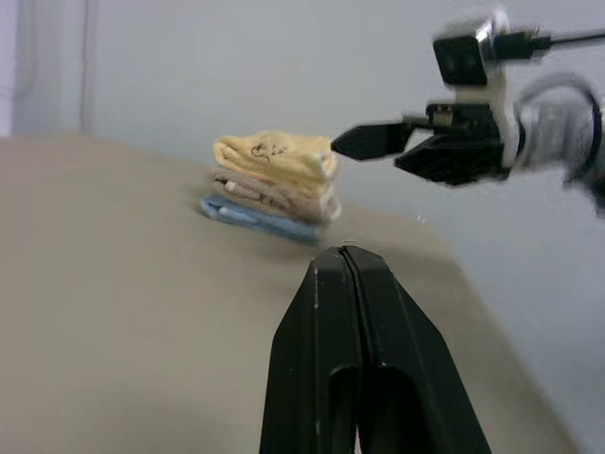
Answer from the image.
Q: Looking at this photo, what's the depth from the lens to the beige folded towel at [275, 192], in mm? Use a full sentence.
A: Looking through the camera, the beige folded towel at [275, 192] is about 500 mm away.
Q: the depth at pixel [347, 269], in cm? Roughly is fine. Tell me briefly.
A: Pixel [347, 269] is at a depth of 8 cm.
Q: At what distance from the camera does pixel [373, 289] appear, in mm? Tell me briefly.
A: Pixel [373, 289] appears at a camera distance of 71 mm.
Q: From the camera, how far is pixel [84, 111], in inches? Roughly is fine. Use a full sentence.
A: The estimated depth of pixel [84, 111] from the camera is 34 in.
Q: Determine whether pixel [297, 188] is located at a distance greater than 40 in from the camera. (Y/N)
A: N
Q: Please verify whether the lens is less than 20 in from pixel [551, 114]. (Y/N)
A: Y
